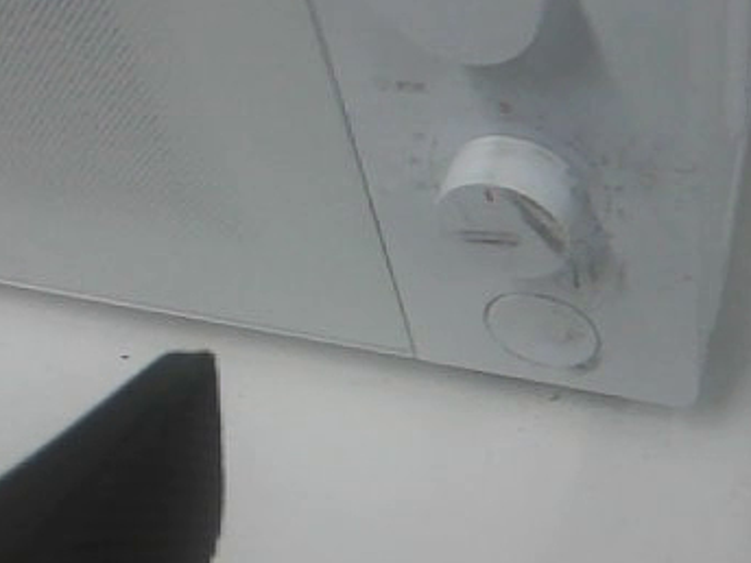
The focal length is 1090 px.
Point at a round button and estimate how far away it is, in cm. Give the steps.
Position in the image: (540, 328)
Edge pixels: (486, 316), (598, 344)
Size in pixels = √((598 − 486)² + (344 − 316)²) = 115 px
Real size ≈ 3.5 cm
Depth = focal length × real size / size in pixels = 1090 × 3.5 / 115 = 33.2 cm
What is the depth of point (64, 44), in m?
0.303
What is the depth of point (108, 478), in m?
0.089
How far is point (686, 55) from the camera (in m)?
0.243
